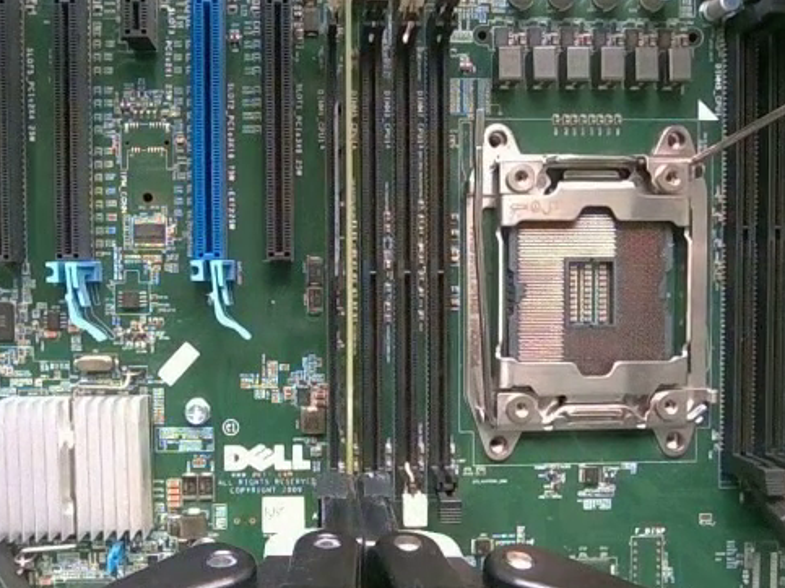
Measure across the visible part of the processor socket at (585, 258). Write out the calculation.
True size ~ 8.4 cm
Edge pixels: (583, 155), (590, 430)
Size in pixels = sqrt((590 - 583)**2 + (430 - 155)**2) = 275 px
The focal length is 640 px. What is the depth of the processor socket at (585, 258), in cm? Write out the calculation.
Distance from the camera = focal length * true size / size in pixels = 640 * 8.4 / 275 = 19.5 cm
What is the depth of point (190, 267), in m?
0.185
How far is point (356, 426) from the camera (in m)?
0.194
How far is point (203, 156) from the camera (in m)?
0.187
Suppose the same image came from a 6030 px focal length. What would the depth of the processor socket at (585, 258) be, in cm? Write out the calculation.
Distance from the camera = focal length * true size / size in pixels = 6030 * 8.4 / 275 = 184.2 cm
